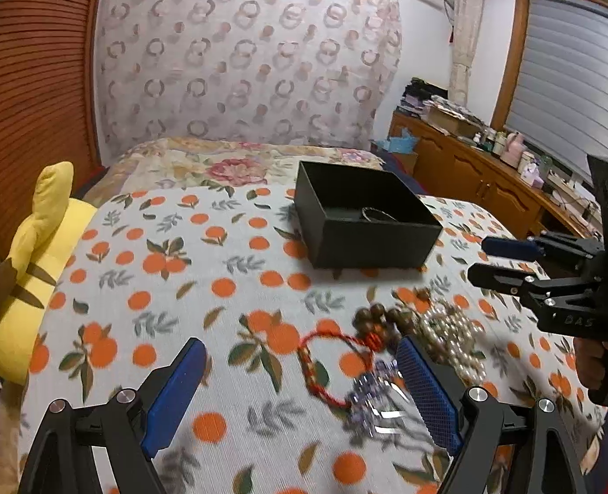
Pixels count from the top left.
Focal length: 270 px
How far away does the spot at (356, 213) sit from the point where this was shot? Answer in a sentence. It's 0.345 metres away.
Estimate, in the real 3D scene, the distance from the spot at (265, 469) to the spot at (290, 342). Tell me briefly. Approximately 0.093 metres.
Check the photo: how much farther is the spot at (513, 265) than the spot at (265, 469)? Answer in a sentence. I'd say 0.217 metres.
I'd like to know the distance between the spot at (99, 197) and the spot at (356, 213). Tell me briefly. Approximately 0.841 metres.
